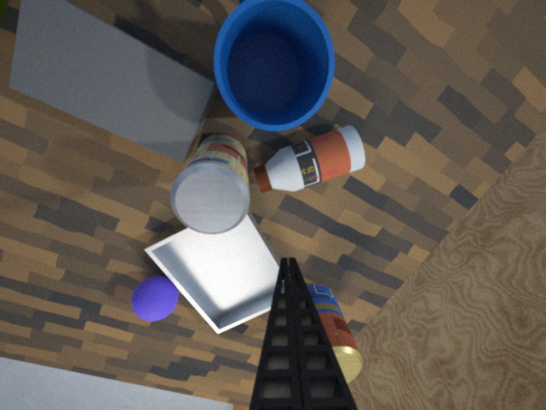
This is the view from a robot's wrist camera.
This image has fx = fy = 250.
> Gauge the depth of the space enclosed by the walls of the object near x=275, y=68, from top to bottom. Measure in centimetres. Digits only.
9
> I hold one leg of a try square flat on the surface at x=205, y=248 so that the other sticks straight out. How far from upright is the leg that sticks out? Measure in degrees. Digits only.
0
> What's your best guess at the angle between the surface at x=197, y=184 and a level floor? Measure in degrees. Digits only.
0
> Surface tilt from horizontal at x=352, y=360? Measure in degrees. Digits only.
0
